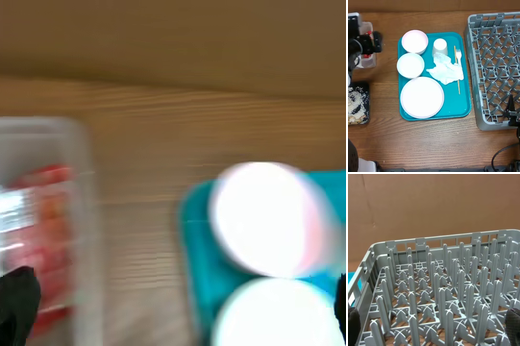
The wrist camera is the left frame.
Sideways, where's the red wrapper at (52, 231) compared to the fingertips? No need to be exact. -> Left: 12 centimeters.
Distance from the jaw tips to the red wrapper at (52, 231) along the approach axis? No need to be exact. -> 15 centimeters.
